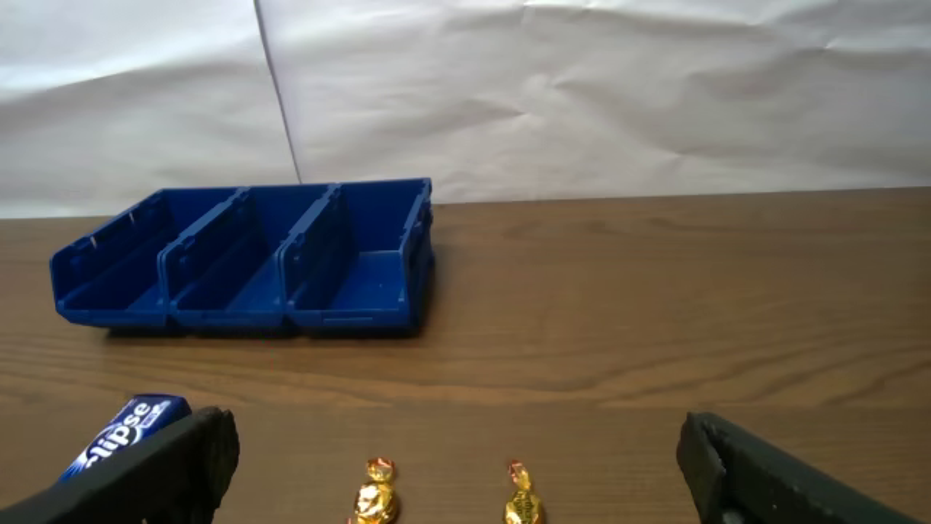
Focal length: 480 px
Horizontal alignment with the gold-wrapped candy near 376,501 requires moving which way, left or right?
[1] right
[2] left
Answer:
[2] left
Moving forward 200 mm along where it's aimed, does the hand stay short of the blue box near 322,267?
[1] No
[2] Yes
Answer:
[2] Yes
Say the depth of the blue pack near 150,412.
[1] 2280 mm
[2] 298 mm
[3] 587 mm
[4] 1157 mm
Answer:
[2] 298 mm
The blue pack near 150,412 — how much sideways and how much up or down to line up?
[1] right by 200 mm / down by 149 mm
[2] left by 200 mm / down by 149 mm
[3] right by 200 mm / up by 149 mm
[4] left by 200 mm / up by 149 mm
Answer:
[2] left by 200 mm / down by 149 mm
How deep is the gold-wrapped candy near 376,501 relative to the fingertips, in the gripper's pointing direction?
[1] 86 mm
[2] 217 mm
[3] 54 mm
[4] 136 mm
Answer:
[1] 86 mm
Please say if the blue box near 322,267 is on the left or right of the tool.
[1] left
[2] right
Answer:
[1] left
